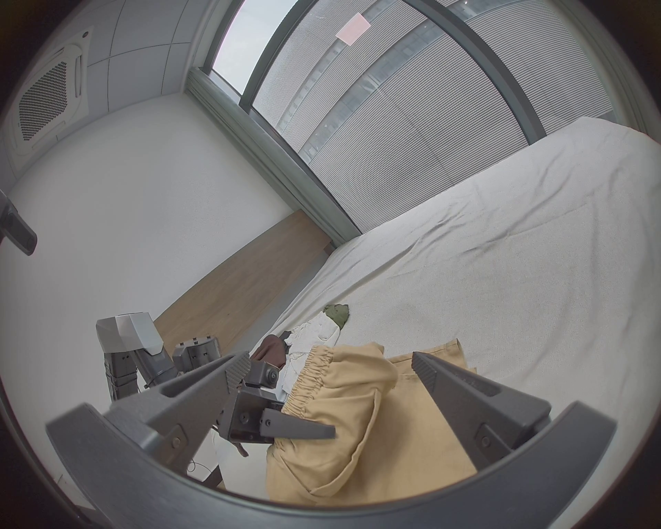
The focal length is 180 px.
Work out how far point (400, 309) is from the camera's viewpoint. Tell me briefly.
Maybe 16.1 in.
Given 70 in, is point (381, 172) nearer the camera than that? True or false?
true
Identify whichever of point (240, 411) and point (301, 128) lies farther from the camera. Answer in a sentence.
Point (301, 128) sits farther back.
What's the camera's distance to point (266, 210)? Answer in a sentence.
Its depth is about 53.5 in.
Tell me if point (326, 136) is beyond 20 in from the camera. True or false?
true
How much distance separates the camera from point (468, 126)? Tell me briefly.
Roughly 26.3 in.
